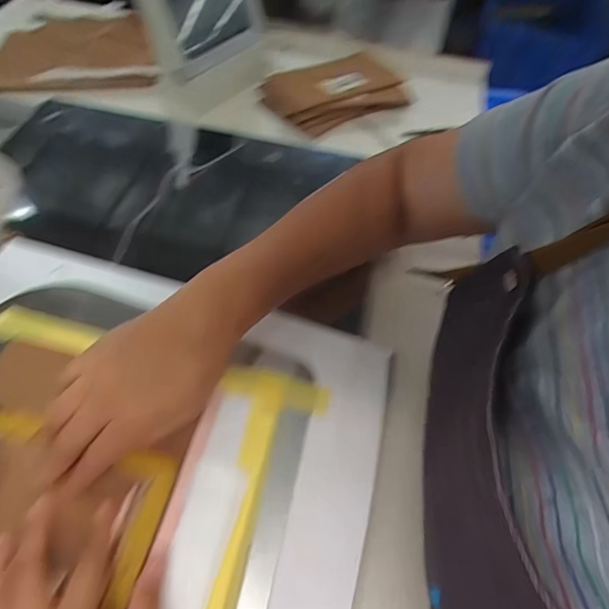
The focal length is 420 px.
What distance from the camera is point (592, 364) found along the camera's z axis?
0.215m

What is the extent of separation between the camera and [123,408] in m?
0.275

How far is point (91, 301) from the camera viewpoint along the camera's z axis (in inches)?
15.18

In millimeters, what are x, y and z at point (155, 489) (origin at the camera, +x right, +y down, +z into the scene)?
(-107, 133, 306)

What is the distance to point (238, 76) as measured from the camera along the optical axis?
2.013ft

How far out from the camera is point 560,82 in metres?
0.279

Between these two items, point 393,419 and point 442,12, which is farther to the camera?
point 442,12

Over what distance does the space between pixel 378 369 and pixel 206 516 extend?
0.176 meters

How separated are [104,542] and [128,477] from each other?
0.133 feet

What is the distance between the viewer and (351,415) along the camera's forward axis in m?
0.347

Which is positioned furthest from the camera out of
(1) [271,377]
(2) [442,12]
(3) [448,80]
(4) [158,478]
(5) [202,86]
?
(2) [442,12]

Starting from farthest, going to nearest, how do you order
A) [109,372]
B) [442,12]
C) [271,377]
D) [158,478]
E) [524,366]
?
[442,12] → [271,377] → [158,478] → [109,372] → [524,366]

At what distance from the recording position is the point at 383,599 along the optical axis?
0.298m

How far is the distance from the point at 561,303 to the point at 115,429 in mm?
282

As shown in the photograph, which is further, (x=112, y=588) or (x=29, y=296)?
(x=29, y=296)

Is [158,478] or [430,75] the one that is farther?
[430,75]

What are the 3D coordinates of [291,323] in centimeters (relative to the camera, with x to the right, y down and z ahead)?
(-1.2, 1.7, 38.0)

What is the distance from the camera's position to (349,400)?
0.352 meters

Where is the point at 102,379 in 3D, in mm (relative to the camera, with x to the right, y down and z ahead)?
(-130, 48, 271)

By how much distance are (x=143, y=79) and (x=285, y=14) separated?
1044 millimetres

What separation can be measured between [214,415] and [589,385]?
0.242 meters

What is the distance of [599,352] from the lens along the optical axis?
215 mm

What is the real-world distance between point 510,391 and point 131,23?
783mm
